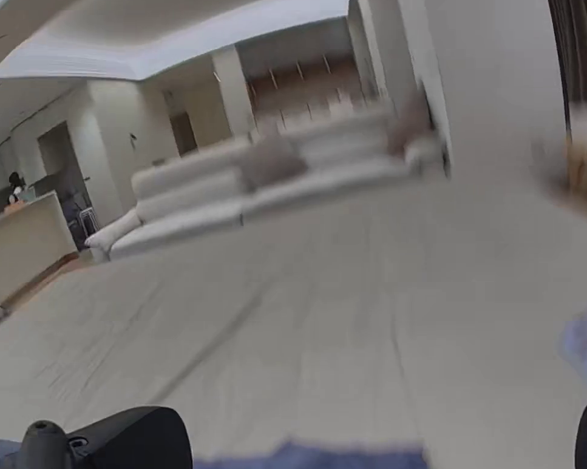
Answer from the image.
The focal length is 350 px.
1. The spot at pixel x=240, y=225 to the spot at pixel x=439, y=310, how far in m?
About 1.89 m.
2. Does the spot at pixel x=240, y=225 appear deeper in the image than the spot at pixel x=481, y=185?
Yes.
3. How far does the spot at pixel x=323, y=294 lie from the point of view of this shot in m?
About 0.63 m.
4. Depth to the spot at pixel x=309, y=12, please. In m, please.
About 4.90 m.
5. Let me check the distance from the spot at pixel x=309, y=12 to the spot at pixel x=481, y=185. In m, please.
About 5.25 m.
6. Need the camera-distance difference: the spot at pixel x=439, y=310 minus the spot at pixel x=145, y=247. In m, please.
About -1.94 m.
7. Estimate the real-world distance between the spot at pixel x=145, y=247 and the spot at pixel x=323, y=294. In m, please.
About 2.12 m.
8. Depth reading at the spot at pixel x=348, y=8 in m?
About 4.89 m.
